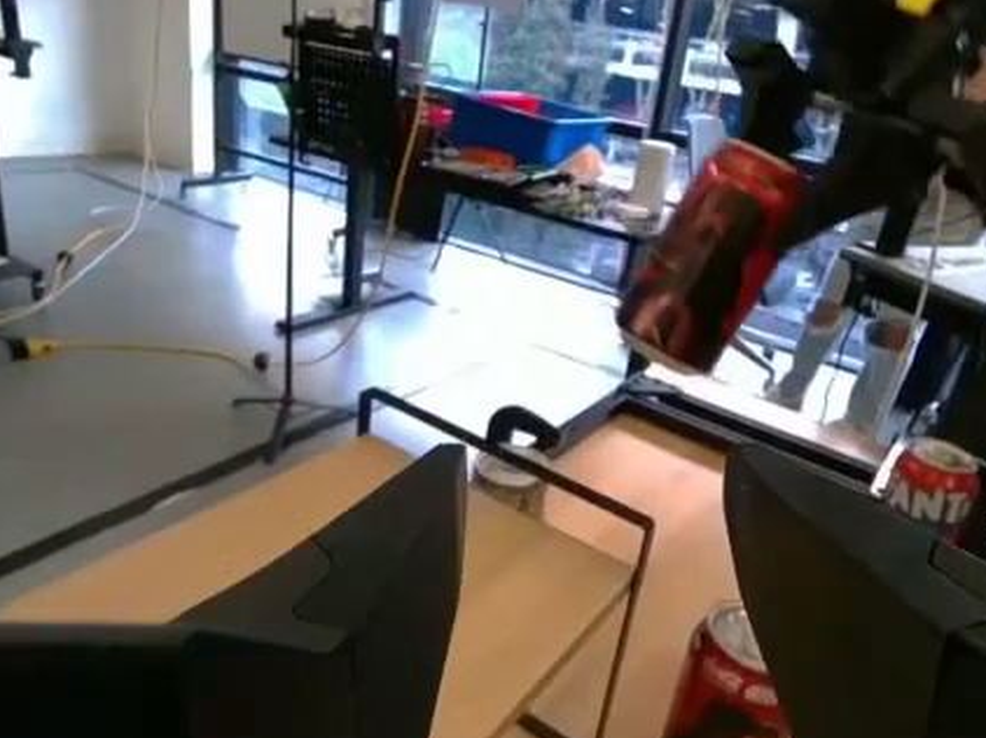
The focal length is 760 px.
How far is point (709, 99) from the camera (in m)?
3.411
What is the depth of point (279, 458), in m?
2.199
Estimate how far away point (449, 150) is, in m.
2.639
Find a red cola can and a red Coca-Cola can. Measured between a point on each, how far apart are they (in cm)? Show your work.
Red cola can: pixel (711, 262), depth ≈ 39.5 cm
Red Coca-Cola can: pixel (727, 718), depth ≈ 38.7 cm
Difference across the image ≈ 23.5 cm
Depth difference = 39.5 − 38.7 = 0.8 cm
Distance = √(difference across the image² + depth difference²) = √(23.5² + 0.8²) = 23.5 cm
